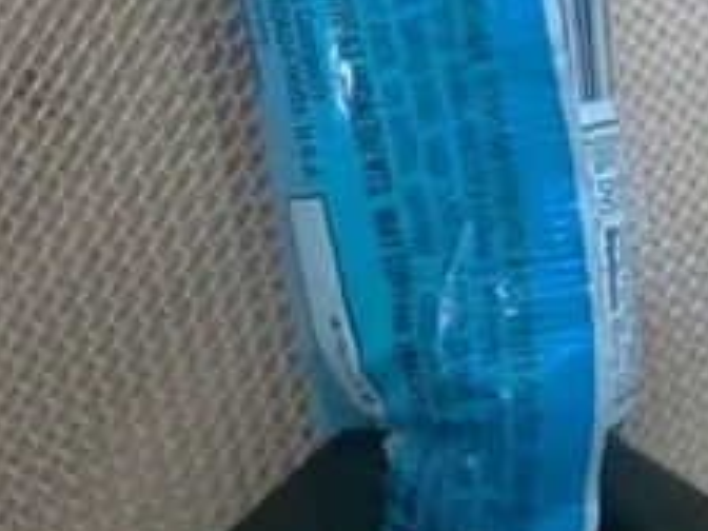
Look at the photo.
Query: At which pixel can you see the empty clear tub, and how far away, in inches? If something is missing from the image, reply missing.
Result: missing
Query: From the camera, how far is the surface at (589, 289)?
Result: Roughly 3.5in.
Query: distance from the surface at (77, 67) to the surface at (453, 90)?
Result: Roughly 1.6in.
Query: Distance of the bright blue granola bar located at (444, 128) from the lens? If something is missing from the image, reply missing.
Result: Roughly 3.6in.
